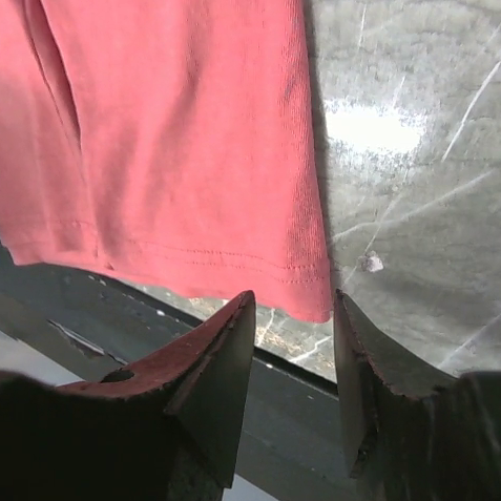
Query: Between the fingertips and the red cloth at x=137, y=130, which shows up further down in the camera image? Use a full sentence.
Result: In the camera image, the fingertips appear further down.
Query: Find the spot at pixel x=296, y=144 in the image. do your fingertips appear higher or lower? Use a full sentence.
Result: In the image, the fingertips appear lower than the spot at pixel x=296, y=144.
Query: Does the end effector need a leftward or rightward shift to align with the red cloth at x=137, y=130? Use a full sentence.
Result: Relative to my fingers, the red cloth is on my left.
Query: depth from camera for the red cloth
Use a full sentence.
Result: The range from the camera to the red cloth is 7.5 inches.
